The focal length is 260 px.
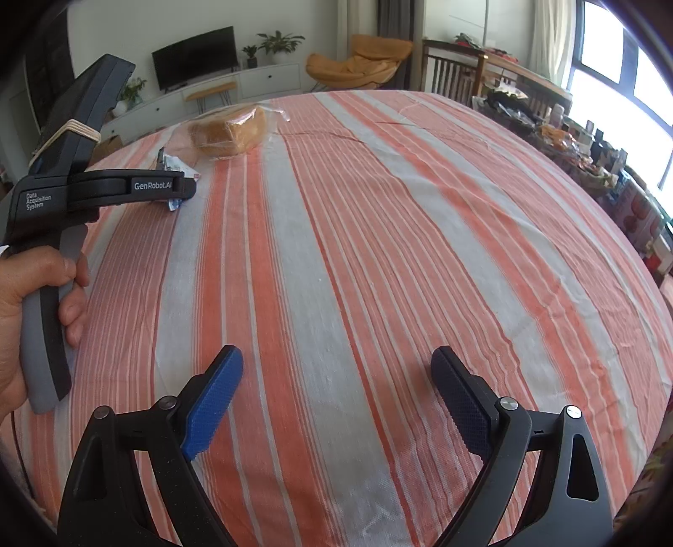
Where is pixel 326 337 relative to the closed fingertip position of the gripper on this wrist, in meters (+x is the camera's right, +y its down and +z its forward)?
(-0.004, -0.007, -0.005)

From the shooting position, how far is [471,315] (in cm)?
12.8

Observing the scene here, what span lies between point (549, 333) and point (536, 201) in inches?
6.40

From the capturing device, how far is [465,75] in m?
1.22

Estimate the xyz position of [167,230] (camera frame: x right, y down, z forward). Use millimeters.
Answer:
(-136, -39, 179)

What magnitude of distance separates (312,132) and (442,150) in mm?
155

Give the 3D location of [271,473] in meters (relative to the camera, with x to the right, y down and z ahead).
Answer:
(-0.026, 0.082, 0.084)

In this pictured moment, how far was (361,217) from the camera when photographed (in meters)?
0.18

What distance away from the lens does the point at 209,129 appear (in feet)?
0.68

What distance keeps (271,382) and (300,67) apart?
9.205 ft

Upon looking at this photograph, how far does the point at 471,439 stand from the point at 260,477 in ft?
0.28

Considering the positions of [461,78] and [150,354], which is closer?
[150,354]

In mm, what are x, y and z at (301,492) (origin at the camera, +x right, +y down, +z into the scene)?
(-13, 88, 79)

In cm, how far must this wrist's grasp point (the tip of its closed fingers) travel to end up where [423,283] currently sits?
6.2

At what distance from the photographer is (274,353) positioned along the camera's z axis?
4.70 inches

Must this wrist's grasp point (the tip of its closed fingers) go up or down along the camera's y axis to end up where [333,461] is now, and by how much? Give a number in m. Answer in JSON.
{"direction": "down", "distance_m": 0.039}

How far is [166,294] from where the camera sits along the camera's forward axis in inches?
5.54

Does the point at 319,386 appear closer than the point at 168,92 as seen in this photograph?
Yes

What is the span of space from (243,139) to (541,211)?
0.31 meters

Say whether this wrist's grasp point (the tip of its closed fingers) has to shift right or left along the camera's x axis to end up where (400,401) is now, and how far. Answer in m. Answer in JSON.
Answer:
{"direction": "right", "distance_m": 0.029}

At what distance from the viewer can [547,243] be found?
0.16m

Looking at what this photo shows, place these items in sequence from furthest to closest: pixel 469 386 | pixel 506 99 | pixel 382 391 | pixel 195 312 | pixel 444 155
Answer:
1. pixel 506 99
2. pixel 444 155
3. pixel 195 312
4. pixel 382 391
5. pixel 469 386

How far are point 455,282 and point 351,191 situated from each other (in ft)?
0.36

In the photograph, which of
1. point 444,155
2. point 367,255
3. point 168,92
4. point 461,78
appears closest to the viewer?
point 367,255

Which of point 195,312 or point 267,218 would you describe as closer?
point 195,312

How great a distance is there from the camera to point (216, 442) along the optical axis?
91mm

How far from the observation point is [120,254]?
166mm
